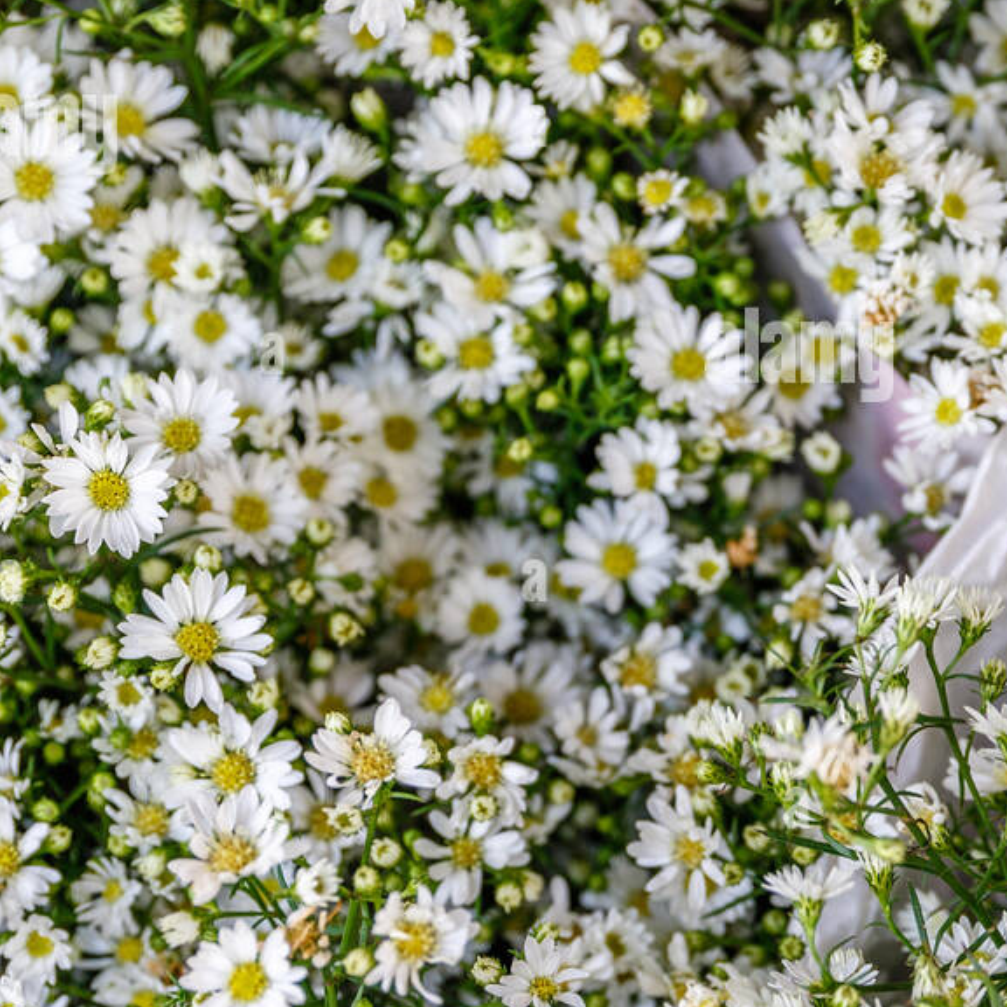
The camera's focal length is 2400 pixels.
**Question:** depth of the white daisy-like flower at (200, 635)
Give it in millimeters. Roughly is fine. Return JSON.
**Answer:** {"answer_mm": 303}

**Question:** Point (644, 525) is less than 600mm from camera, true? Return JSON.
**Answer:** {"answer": true}

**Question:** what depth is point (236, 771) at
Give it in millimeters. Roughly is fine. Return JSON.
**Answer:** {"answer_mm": 303}

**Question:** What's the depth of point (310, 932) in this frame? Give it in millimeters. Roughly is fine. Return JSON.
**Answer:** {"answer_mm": 292}

